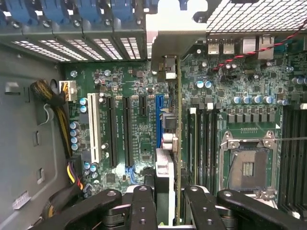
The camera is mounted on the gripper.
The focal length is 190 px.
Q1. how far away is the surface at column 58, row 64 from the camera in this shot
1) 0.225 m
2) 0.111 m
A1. 1

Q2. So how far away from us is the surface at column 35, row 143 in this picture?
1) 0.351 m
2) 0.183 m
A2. 2

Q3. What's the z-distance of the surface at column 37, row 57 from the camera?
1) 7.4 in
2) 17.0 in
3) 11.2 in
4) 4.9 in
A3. 1

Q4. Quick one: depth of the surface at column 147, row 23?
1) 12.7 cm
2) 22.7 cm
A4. 1

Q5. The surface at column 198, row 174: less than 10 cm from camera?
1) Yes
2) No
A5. 2

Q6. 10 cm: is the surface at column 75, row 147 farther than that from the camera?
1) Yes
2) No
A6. 1

